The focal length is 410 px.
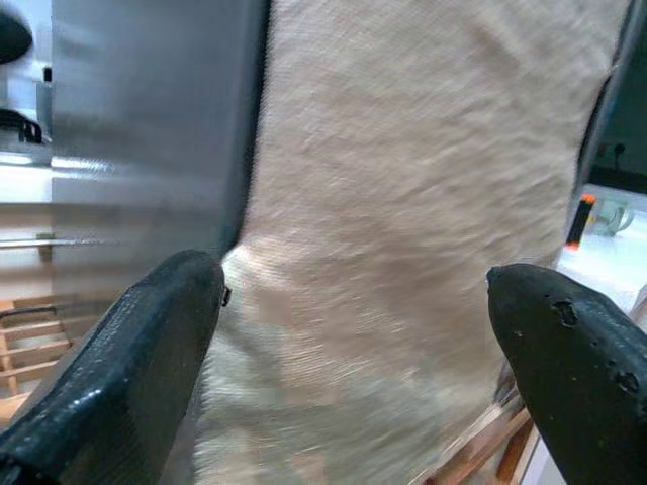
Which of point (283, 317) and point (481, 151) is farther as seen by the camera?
point (481, 151)

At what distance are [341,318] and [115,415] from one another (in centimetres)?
13.4

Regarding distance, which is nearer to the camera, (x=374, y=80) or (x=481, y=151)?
(x=374, y=80)

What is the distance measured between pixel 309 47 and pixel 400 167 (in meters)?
0.063

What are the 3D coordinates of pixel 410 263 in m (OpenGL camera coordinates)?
(0.043, -0.013, -0.205)

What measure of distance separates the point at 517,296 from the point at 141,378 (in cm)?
7.4

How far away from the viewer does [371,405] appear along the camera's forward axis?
22.5 cm

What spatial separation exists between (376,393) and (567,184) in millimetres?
244

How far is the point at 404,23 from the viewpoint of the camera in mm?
156

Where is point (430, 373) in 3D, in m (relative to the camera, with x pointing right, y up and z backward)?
(0.069, -0.089, -0.267)

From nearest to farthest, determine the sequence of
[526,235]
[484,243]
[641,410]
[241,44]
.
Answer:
[641,410] → [241,44] → [484,243] → [526,235]

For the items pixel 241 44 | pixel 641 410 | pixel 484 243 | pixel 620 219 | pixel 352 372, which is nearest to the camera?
pixel 641 410

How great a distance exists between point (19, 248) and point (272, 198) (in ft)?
1.699

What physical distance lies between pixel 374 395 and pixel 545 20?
22.4 centimetres

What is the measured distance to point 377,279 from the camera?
19.2cm

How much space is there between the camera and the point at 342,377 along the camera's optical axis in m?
0.198

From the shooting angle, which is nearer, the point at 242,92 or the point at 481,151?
the point at 242,92

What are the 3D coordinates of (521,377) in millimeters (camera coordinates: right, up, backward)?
(43, -30, -88)

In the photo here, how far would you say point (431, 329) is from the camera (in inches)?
9.68

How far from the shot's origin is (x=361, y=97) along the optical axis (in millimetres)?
155

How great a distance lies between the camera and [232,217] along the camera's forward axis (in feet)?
0.545

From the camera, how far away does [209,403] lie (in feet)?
0.550

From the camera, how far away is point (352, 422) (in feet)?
0.711
